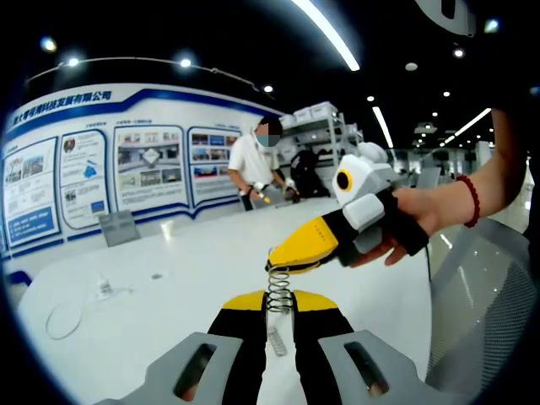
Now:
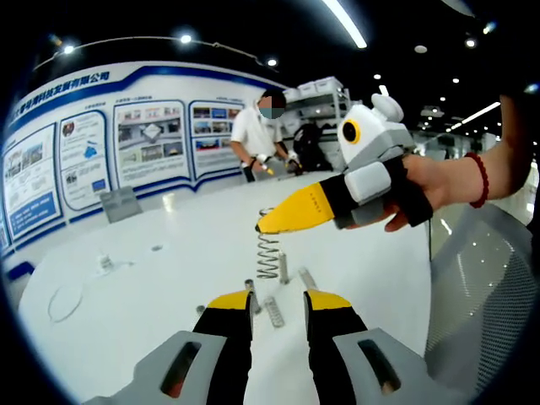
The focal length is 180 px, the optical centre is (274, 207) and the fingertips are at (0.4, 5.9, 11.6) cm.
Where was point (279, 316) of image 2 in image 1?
[282, 345]
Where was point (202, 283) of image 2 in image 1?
[203, 312]
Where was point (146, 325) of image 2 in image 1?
[148, 351]
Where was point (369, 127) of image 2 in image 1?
[359, 172]
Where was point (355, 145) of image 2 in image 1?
[348, 192]
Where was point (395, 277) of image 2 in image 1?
[395, 299]
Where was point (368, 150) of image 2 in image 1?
[360, 190]
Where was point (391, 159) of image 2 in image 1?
[382, 191]
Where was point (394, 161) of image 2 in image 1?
[384, 193]
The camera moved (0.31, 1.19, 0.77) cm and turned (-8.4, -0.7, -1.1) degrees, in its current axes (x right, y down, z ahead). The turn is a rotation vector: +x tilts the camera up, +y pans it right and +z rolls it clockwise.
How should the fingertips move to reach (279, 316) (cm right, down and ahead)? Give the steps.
In image 1: (282, 345)
Lens distortion: too large to triangulate
Estimated depth ≈ 21.0 cm
Right of the camera ≈ 0.6 cm
Down from the camera ≈ 14.8 cm
Offset = (right, down, depth) - fingertips = (0.6, 14.8, 21.0) - (0.4, 5.9, 11.6) = (0.2, 8.9, 9.4) cm
Between the fingers? no
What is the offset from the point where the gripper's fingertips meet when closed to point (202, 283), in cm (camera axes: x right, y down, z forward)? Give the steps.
In image 1: (203, 312)
Lens distortion: too large to triangulate
Estimated depth ≈ 29.2 cm
Right of the camera ≈ -13.5 cm
Down from the camera ≈ 14.1 cm
Offset = (right, down, depth) - fingertips = (-13.5, 14.1, 29.2) - (0.4, 5.9, 11.6) = (-13.9, 8.2, 17.6) cm
Between the fingers? no
